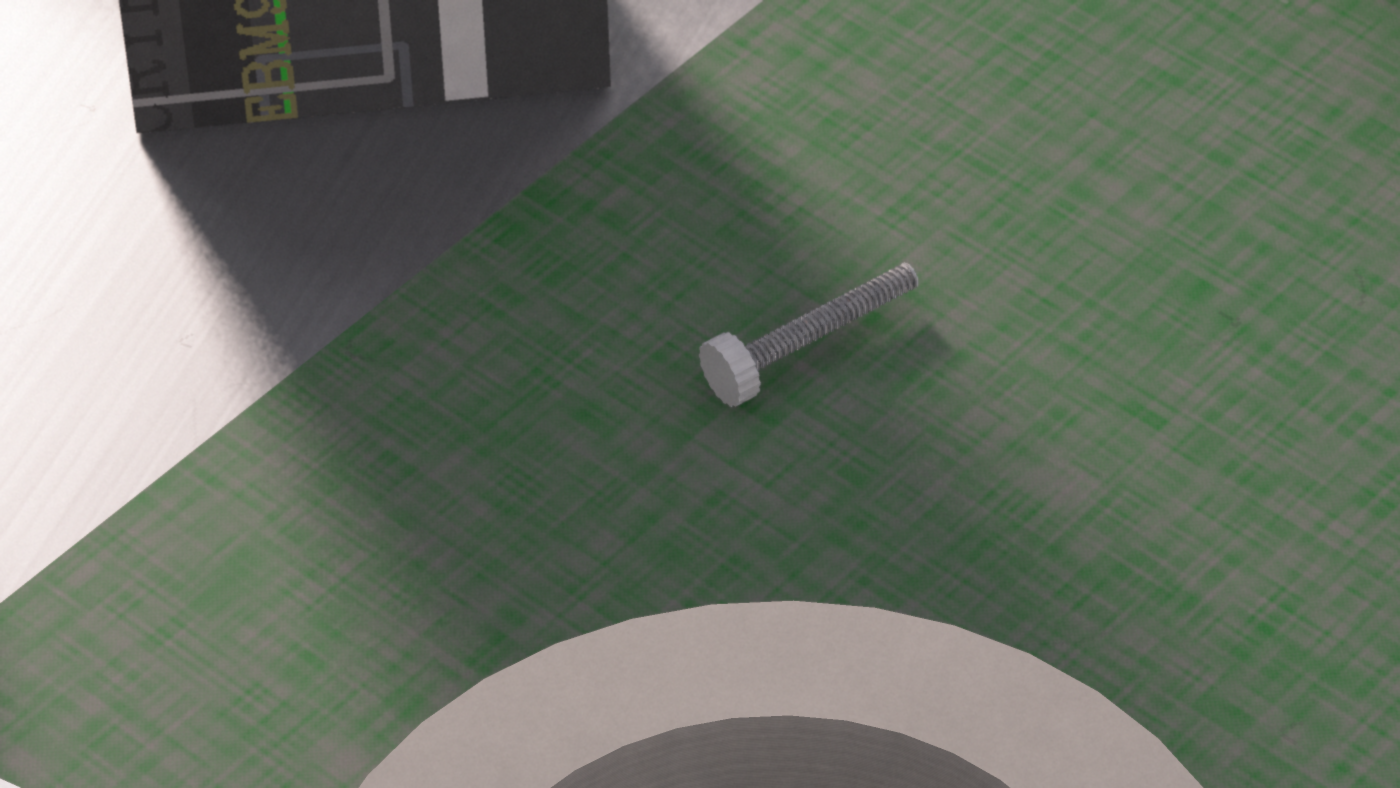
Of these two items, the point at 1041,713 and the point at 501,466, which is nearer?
the point at 1041,713

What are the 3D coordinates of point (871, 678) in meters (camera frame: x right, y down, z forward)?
(0.020, 0.033, 0.599)

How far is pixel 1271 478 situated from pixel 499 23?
12.9 cm

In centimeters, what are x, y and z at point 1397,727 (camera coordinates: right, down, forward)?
(8.9, 4.3, 65.5)

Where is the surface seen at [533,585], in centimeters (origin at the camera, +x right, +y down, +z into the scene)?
(-2.2, 2.5, 67.4)

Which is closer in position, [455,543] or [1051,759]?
[1051,759]

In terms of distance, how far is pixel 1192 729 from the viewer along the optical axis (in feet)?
2.15

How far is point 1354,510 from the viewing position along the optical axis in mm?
680

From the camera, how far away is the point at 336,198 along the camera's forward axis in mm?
725

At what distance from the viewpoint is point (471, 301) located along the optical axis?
710 millimetres

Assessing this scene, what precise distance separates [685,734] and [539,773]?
0.059 feet

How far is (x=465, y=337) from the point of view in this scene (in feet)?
2.31

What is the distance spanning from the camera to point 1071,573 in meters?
0.67

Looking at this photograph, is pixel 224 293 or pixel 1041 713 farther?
pixel 224 293

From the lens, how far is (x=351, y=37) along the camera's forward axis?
28.55 inches

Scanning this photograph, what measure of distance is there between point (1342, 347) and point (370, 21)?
5.65 inches

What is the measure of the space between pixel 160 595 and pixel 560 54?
10.8 cm

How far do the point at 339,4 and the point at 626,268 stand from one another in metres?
0.06

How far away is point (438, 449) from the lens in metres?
0.69

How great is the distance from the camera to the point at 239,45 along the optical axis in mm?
724

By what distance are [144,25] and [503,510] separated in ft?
0.30
